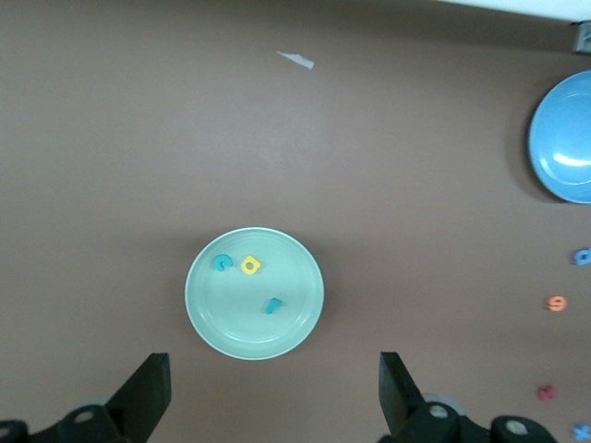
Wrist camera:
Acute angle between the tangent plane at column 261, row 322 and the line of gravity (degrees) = 88
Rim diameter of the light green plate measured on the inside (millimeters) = 186
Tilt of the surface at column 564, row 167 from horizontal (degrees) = 2
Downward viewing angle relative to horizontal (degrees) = 83
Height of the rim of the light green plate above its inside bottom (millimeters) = 22
